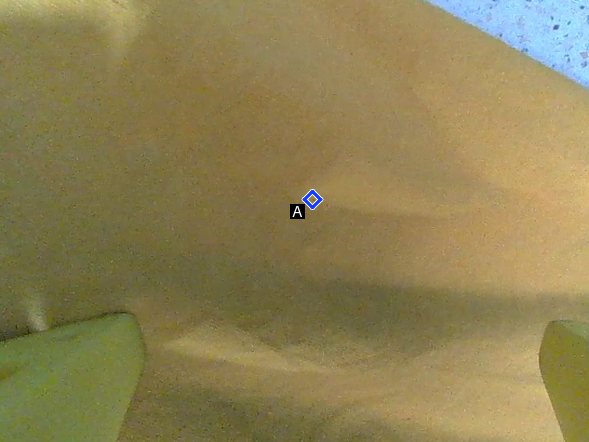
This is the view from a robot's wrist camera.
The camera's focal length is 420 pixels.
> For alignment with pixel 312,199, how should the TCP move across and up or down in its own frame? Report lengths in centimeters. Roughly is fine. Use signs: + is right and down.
-1, -2
